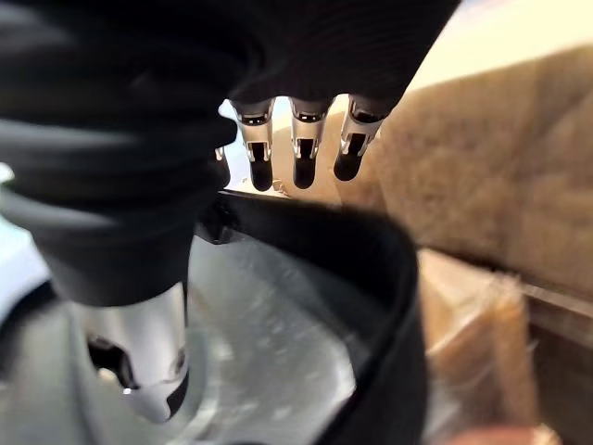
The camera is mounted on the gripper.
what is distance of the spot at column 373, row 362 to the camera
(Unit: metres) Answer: 0.090
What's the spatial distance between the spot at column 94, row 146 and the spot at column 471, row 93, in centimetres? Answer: 23.1
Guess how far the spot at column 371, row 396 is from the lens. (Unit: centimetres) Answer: 8.5
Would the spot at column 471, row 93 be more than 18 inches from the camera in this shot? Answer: No
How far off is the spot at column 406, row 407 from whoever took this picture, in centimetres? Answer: 10.2
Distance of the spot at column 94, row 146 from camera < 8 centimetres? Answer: Yes
